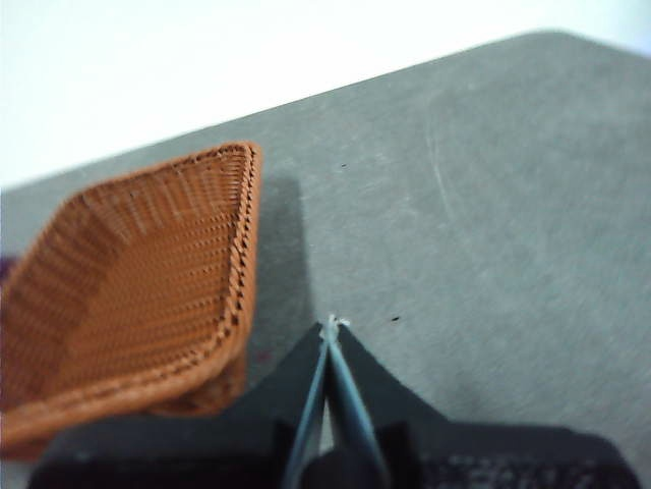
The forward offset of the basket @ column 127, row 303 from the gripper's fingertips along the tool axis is 20.5 cm.
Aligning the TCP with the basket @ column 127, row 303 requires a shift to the left.
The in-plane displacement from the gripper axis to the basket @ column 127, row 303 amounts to 16.1 cm to the left and 10.2 cm down.
